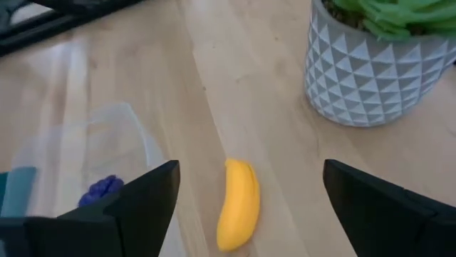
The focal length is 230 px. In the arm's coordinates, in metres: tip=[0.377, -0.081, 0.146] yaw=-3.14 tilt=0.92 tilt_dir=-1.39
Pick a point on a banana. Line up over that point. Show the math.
Banana: at (239, 213)
Where the gripper would land: (272, 222)
Error right in the image ~ -0.029 m
Error up in the image ~ 0.005 m
Image right, in the arm's axes = (cos(yaw), sin(yaw)) = (cos(-3.14), sin(-3.14)) = (-1.000, -0.002)
Image up, in the arm's axes = (-sin(yaw), cos(yaw)) = (0.002, -1.000)
Move = error right * image right + error up * image up = -0.029 * (-1.000, -0.002) + 0.005 * (0.002, -1.000) = (0.029, -0.005) m
Target = tip + move = (0.377, -0.081) + (0.029, -0.005) = (0.406, -0.086) m
Distance to move = sqrt(0.029**2 + (-0.005)**2) = 0.029 m
Lined up to begin with (within 0.02 m)? 0.029 >= 0.02, so no
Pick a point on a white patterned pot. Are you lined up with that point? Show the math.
White patterned pot: at (371, 76)
Where the gripper would land: (272, 222)
Error right in the image ~ 0.097 m
Error up in the image ~ 0.097 m
Image right, in the arm's axes = (cos(yaw), sin(yaw)) = (cos(-3.14), sin(-3.14)) = (-1.000, -0.002)
Image up, in the arm's axes = (-sin(yaw), cos(yaw)) = (0.002, -1.000)
Move = error right * image right + error up * image up = 0.097 * (-1.000, -0.002) + 0.097 * (0.002, -1.000) = (-0.097, -0.097) m
Target = tip + move = (0.377, -0.081) + (-0.097, -0.097) = (0.280, -0.178) m
Distance to move = sqrt((-0.097)**2 + (-0.097)**2) = 0.137 m
Lined up (within 0.02 m)? 0.137 >= 0.02, so no
